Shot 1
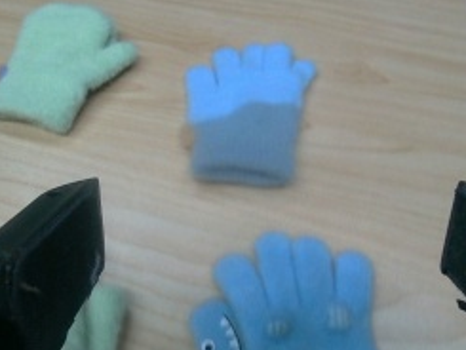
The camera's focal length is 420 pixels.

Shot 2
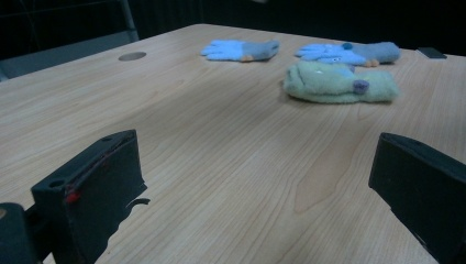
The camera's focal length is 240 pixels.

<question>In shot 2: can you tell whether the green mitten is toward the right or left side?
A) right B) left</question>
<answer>A</answer>
